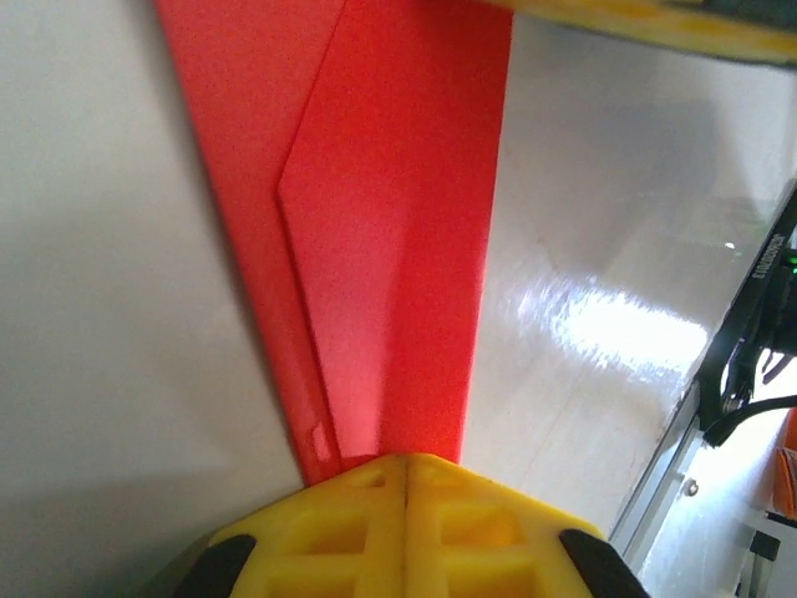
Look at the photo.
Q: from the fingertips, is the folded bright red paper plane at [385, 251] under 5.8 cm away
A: Yes
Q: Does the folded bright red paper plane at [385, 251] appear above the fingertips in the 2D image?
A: Yes
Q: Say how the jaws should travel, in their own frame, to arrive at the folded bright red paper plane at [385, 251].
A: 0.4 cm left, then 4.4 cm up, then 0.6 cm forward
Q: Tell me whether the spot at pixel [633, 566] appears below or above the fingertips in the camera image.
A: Below
